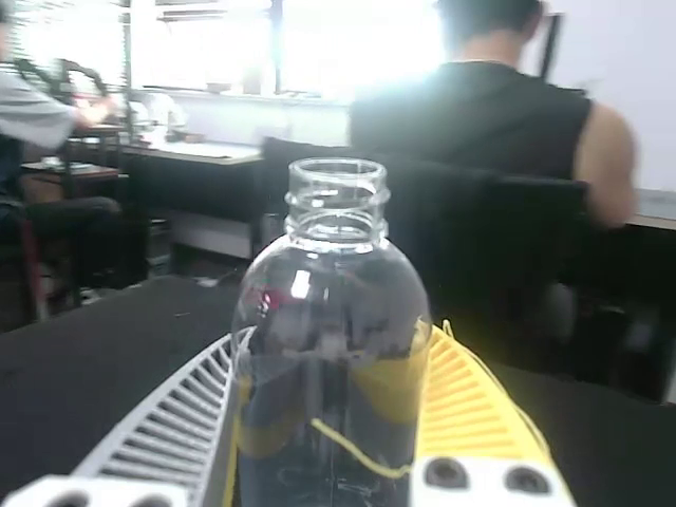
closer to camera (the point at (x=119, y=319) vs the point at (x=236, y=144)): The point at (x=119, y=319)
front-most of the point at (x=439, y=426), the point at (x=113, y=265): The point at (x=439, y=426)
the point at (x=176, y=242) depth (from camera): 201 centimetres
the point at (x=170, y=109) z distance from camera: 210 centimetres
